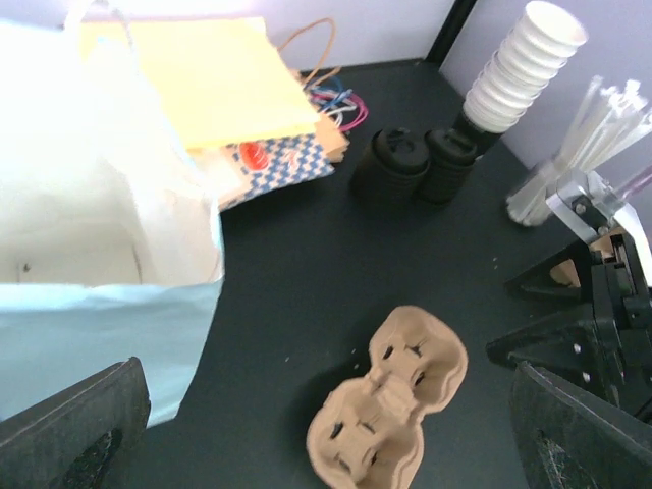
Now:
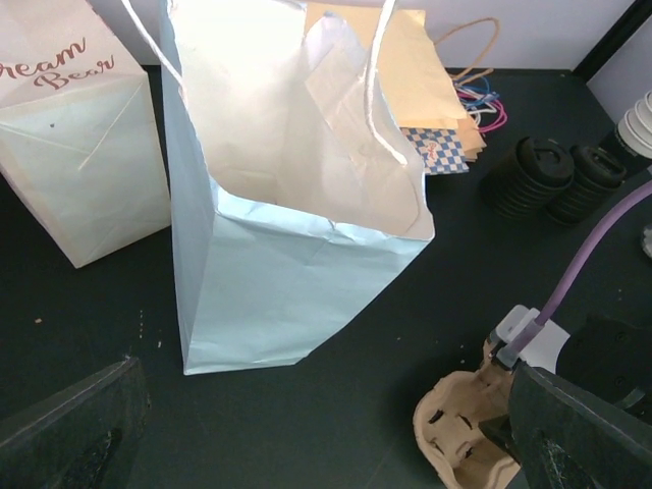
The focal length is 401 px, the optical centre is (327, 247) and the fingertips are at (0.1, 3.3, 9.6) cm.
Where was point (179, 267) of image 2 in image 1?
out of view
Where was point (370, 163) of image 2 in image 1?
[176, 200]
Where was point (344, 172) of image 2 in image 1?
[157, 214]
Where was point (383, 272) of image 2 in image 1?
[196, 319]
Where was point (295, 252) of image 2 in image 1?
[73, 324]
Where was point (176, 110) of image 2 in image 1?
out of view
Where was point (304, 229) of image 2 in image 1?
[55, 303]
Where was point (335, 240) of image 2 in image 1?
[103, 306]
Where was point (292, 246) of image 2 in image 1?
[62, 320]
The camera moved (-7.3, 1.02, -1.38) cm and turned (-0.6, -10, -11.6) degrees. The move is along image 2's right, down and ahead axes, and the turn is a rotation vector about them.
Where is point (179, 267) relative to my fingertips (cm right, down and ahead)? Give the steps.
In image 1: out of view, so can't triangulate
Estimated depth: about 31.7 cm
Right of the camera = (x - centre x) * depth / focal length = (179 - 327) * 31.7 / 401 = -11.7 cm
Down from the camera = (y - centre y) * depth / focal length = (267 - 247) * 31.7 / 401 = 1.6 cm
From the fingertips = (right, down, depth) - fingertips = (-11.7, 1.6, 31.7) - (0.1, 3.3, 9.6) = (-11.8, -1.7, 22.1) cm
Would the fingertips close on that exact spot? no
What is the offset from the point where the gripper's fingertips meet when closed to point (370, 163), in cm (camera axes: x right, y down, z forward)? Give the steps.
In image 1: (176, 200)
Lens distortion: small
Without the rotation = (176, 200) rotated by (0.6, 10, 11.6) degrees = (263, 177)
Shift in x = 263 - 370 = -107 px
Pixels from centre = 263 - 327 = -64 px
Depth = (focal length * move right - pixels from centre * move ahead) / shift = (401 * (-7.3) - (-64) * (-1.38)) / (-107) = (-2927.3 - 88.32) / (-107) = -3015.62 / (-107) = 28.2 cm
Right of the camera = (x - centre x) * depth / focal length = (370 - 327) * 28.2 / 401 = 3.0 cm
Down from the camera = (y - centre y) * depth / focal length = (163 - 247) * 28.2 / 401 = -5.9 cm
From the fingertips = (right, down, depth) - fingertips = (3.0, -5.9, 28.2) - (0.1, 3.3, 9.6) = (2.9, -9.2, 18.6) cm
Would the fingertips close on that exact spot? no
